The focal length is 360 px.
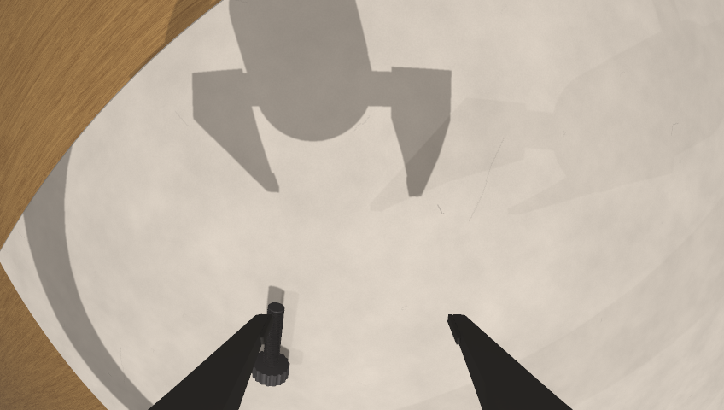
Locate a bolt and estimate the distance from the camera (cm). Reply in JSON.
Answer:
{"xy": [271, 362], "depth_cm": 23.7}

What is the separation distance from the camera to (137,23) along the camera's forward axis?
2.603 ft

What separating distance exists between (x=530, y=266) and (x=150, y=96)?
0.287 metres

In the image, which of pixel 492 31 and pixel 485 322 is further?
pixel 485 322

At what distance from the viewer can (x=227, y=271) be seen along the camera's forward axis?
0.239m

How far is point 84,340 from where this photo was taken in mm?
275

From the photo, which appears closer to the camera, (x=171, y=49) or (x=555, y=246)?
(x=171, y=49)

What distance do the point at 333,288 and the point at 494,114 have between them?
0.154 m

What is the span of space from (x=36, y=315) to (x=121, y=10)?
0.931 m

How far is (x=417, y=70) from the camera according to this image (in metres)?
0.196

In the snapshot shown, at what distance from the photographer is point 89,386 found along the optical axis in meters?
0.298

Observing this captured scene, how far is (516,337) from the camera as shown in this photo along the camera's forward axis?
0.804 ft

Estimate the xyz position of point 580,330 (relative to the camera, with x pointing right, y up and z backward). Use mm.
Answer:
(180, -103, -243)

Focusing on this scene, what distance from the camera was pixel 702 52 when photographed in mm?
173

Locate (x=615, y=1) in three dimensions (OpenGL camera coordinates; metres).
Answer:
(0.173, 0.139, -0.172)

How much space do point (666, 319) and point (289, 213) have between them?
1.151ft

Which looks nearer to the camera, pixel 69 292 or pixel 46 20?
pixel 69 292

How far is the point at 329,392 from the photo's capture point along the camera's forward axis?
26.7 cm
